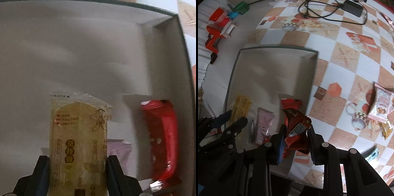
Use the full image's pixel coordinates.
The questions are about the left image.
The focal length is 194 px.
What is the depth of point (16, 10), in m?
0.185
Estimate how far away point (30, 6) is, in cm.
18.3
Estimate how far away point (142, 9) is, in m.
0.187
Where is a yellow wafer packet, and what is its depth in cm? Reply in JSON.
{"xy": [77, 162], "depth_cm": 11.8}
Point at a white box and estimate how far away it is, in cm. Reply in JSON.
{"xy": [82, 4], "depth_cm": 18.6}
